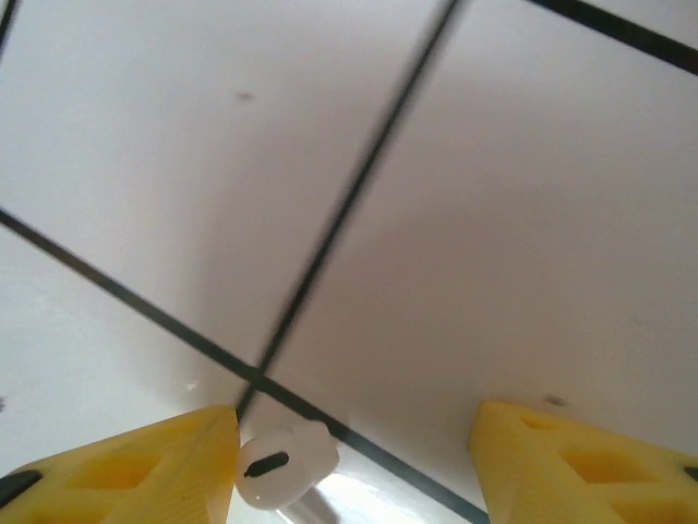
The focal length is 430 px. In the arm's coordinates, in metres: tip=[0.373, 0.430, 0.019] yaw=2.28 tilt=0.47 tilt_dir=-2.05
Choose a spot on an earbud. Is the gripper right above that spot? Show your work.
Earbud: pixel (281, 463)
Going straight down, the gripper lands at: (361, 418)
Offset right in the image ≈ -0.016 m
Offset up in the image ≈ -0.008 m
Image right, in the arm's axes = (cos(yaw), sin(yaw)) = (cos(2.28), sin(2.28)) = (-0.651, 0.759)
Image up, in the arm's axes = (-sin(yaw), cos(yaw)) = (-0.759, -0.651)
Move = offset right * image right + offset up * image up = -0.016 * (-0.651, 0.759) + (-0.008) * (-0.759, -0.651) = (0.016, -0.007) m
Target = tip + move = (0.373, 0.430) + (0.016, -0.007) = (0.389, 0.423) m
Distance to move = sqrt(0.016^2 + (-0.007)^2) = 0.017 m
Lined up (within 0.02 m)? 0.017 < 0.02, so yes
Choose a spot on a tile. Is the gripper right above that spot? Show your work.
Tile: pixel (515, 261)
Going straight down, the gripper lands at: (361, 418)
Offset right in the image ≈ 0.033 m
Offset up in the image ≈ 0.035 m
Image right, in the arm's axes = (cos(yaw), sin(yaw)) = (cos(2.28), sin(2.28)) = (-0.651, 0.759)
Image up, in the arm's axes = (-sin(yaw), cos(yaw)) = (-0.759, -0.651)
Move = offset right * image right + offset up * image up = 0.033 * (-0.651, 0.759) + 0.035 * (-0.759, -0.651) = (-0.048, 0.002) m
Target = tip + move = (0.373, 0.430) + (-0.048, 0.002) = (0.325, 0.432) m
Distance to move = sqrt((-0.048)^2 + 0.002^2) = 0.048 m
Lined up (within 0.02 m)? 0.048 >= 0.02, so no
